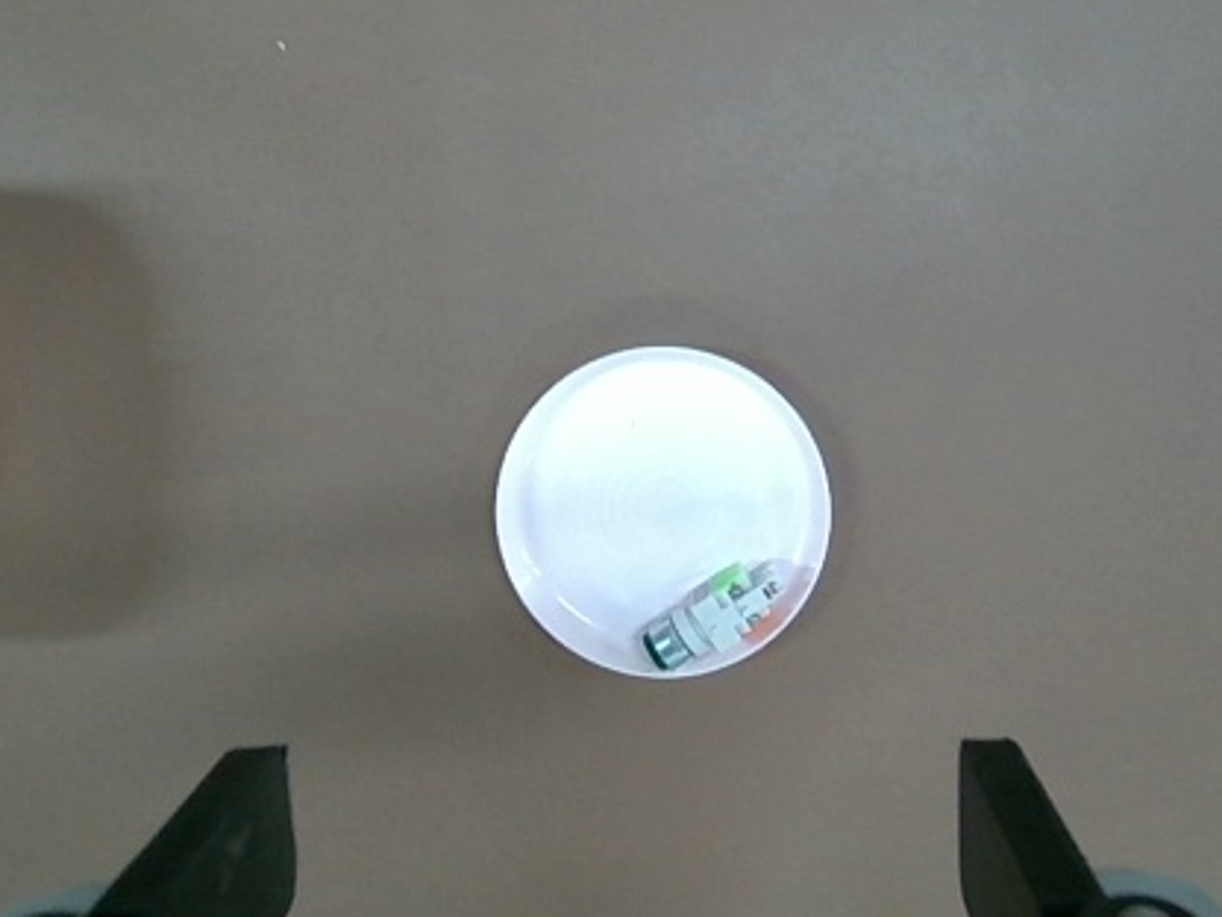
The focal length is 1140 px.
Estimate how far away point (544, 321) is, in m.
0.641
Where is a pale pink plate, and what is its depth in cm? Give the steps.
Pixel: (638, 465)
Edge pixels: (544, 395), (779, 630)
Size in pixels = sqrt((779 - 544)^2 + (630 - 395)^2) = 332 px
True size: about 18.3 cm
Depth = focal length * true size / size in pixels = 1140 * 18.3 / 332 = 62.8 cm
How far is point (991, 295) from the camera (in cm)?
63.4
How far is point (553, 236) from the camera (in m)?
0.637
